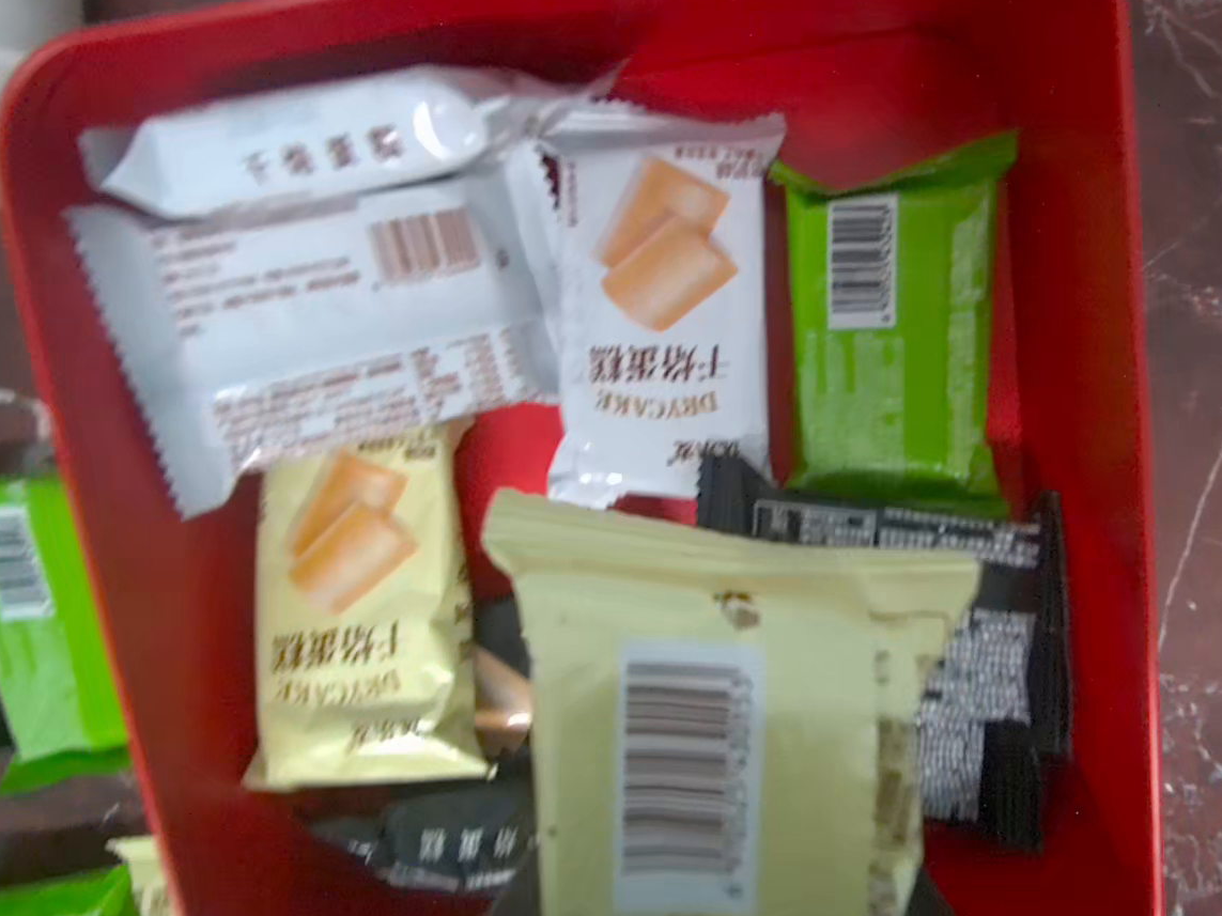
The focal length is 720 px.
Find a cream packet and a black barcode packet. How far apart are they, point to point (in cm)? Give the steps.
Cream packet: at (365, 617), depth ≈ 15.6 cm
Black barcode packet: at (1000, 710), depth ≈ 15.4 cm
Offset across the image ≈ 13.8 cm
Depth offset = 15.6 - 15.4 = 0.2 cm
Distance = √(offset across the image² + depth offset²) = √(13.8² + 0.2²) = 13.8 cm
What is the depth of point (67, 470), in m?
0.126
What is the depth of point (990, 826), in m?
0.171
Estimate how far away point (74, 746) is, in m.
0.183
